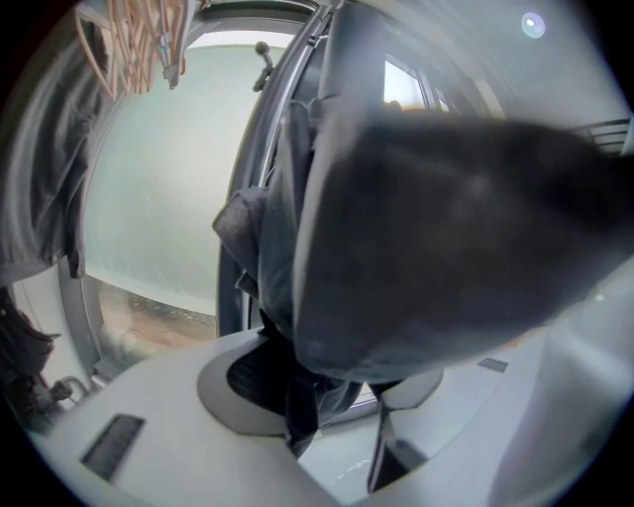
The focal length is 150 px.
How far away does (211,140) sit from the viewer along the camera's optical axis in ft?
1.013

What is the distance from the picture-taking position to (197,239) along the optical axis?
1.140 feet

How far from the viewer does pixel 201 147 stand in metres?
0.305

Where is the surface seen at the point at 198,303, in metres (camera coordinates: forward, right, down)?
(0.376, -0.366, 0.158)

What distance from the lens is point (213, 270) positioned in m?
0.372

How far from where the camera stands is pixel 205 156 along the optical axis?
1.040 feet

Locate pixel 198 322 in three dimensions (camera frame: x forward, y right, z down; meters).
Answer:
(1.221, -1.228, 0.723)

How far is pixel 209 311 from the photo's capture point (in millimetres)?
391

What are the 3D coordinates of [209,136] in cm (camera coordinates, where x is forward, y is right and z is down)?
(30.4, -30.7, -33.2)

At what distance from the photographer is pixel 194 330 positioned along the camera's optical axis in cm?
108.8

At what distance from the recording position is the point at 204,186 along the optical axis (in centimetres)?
33.3

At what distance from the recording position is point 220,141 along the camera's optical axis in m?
0.316

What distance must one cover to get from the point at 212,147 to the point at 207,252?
0.979ft
